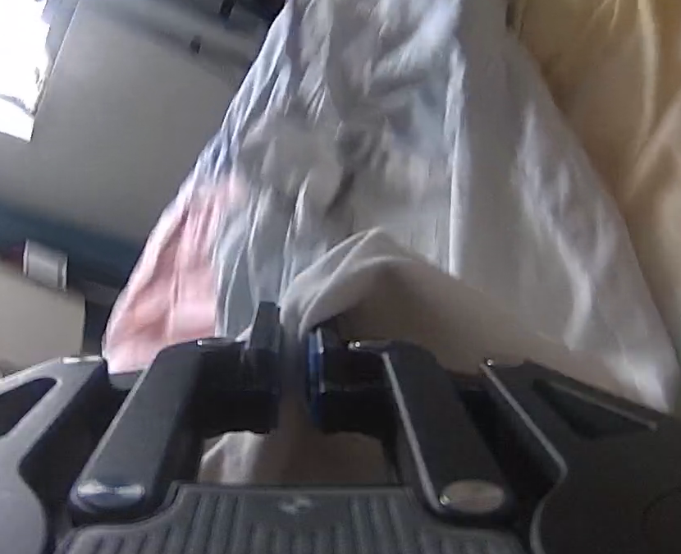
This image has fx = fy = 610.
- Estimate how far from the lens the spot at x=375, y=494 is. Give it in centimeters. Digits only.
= 6.2
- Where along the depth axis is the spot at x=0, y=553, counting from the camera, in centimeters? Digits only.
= 4.7
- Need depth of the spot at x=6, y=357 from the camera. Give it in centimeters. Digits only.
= 132.1
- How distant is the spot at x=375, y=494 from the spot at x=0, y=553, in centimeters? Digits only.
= 3.8
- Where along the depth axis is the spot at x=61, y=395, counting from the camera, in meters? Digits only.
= 0.076
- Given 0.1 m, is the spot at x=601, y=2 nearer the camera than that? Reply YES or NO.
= NO
